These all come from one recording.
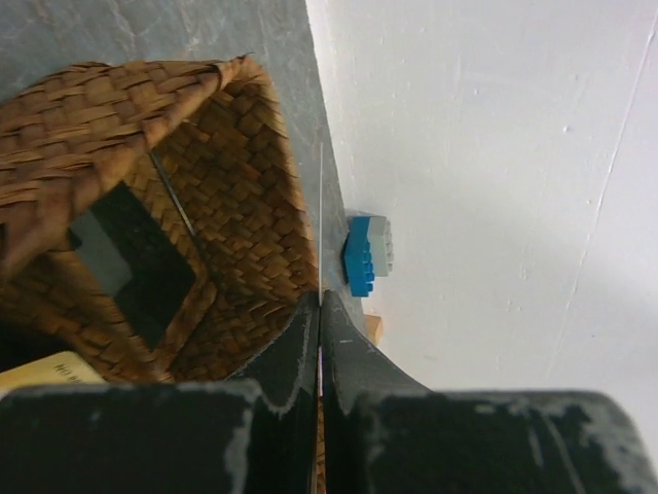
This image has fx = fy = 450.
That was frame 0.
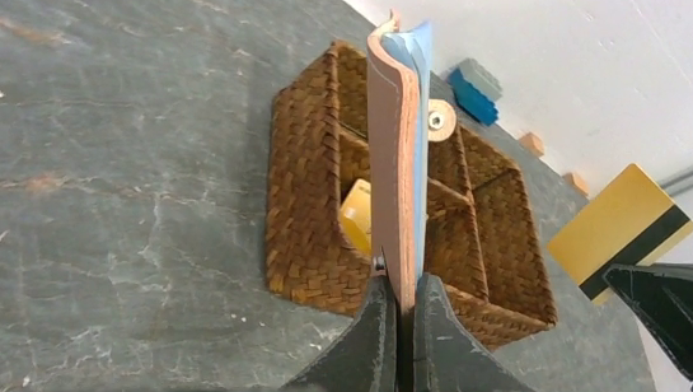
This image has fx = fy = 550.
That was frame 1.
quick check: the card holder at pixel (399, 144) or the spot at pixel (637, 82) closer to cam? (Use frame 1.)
card holder at pixel (399, 144)
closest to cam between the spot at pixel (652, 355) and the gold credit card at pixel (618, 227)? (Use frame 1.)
gold credit card at pixel (618, 227)
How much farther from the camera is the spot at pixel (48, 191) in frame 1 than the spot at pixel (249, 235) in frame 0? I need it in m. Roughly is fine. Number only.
0.09
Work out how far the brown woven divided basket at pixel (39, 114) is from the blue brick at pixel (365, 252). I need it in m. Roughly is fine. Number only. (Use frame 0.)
0.37
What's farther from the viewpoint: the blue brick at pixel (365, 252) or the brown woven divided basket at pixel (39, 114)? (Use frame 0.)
blue brick
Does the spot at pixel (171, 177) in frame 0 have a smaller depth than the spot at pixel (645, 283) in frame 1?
Yes
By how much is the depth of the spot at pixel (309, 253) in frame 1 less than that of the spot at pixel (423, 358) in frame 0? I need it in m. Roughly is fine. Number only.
0.30
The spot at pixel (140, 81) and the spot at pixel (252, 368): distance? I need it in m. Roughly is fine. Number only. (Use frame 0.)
0.10
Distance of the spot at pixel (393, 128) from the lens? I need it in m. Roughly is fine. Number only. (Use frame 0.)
0.41
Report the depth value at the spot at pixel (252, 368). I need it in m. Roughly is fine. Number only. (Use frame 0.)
0.09
